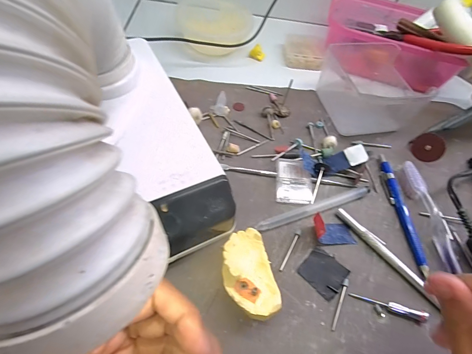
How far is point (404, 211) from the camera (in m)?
0.28
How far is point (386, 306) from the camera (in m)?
0.23
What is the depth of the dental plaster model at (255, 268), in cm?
22.2
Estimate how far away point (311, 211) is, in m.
0.27
